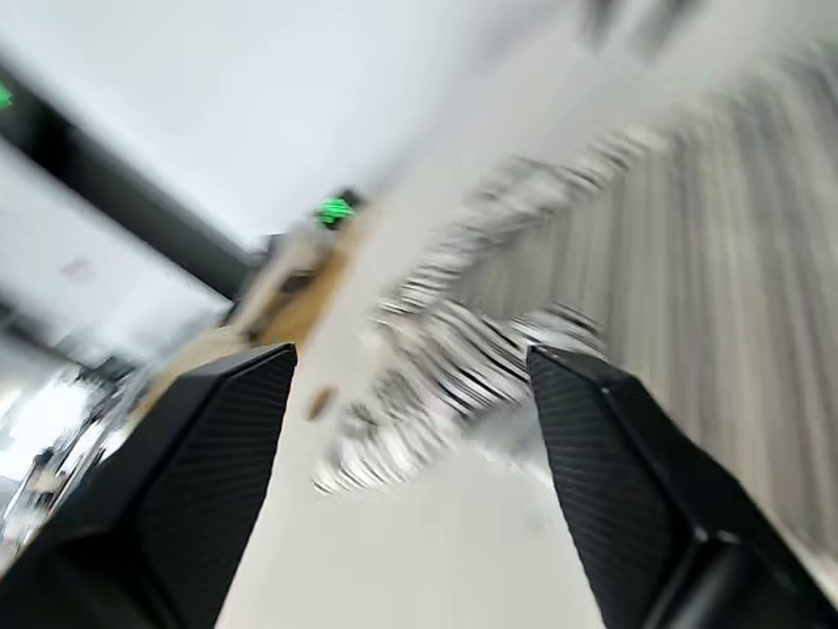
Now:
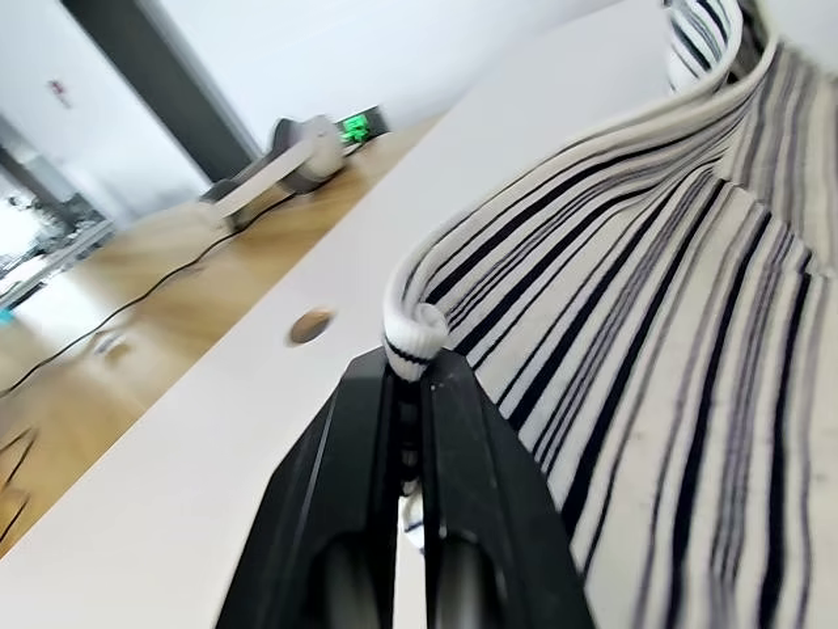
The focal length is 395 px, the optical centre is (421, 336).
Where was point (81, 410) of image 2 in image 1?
hidden
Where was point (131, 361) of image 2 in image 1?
hidden
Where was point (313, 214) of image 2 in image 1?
[309, 304]
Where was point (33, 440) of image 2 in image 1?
hidden
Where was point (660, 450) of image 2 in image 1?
hidden
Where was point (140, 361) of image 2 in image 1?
hidden
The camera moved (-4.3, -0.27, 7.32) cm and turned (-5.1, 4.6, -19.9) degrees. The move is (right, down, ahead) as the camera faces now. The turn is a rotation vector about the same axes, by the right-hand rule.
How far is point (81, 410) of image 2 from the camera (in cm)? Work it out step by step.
Match in image 1: hidden, so can't triangulate
Estimated depth ≈ 42.7 cm
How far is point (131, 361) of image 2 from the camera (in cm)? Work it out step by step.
Match in image 1: hidden, so can't triangulate
Estimated depth ≈ 47.1 cm
